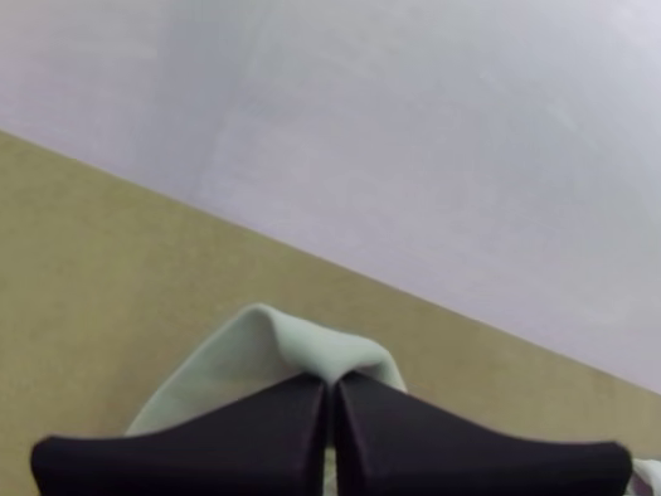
Which of the point at x=491, y=275 or the point at x=610, y=198 is the shorter distance from the camera?
It's the point at x=610, y=198.
Which of the point at x=487, y=246 or the point at x=596, y=202 is the shorter distance from the camera?
It's the point at x=596, y=202.
Which of the point at x=144, y=30 or the point at x=19, y=106 is the shorter distance from the camera?
It's the point at x=144, y=30.
Distance of the point at x=491, y=275 relative to the point at x=53, y=72? Measure in cm.
About 45.6 centimetres, straight-line.
Range to the point at x=53, y=72? Measure in cm.
Roughly 28.7 centimetres.
Roughly how far is the point at x=19, y=106 from the point at x=610, y=198 in the actual scene? Measure in cm.
roughly 54.5 centimetres
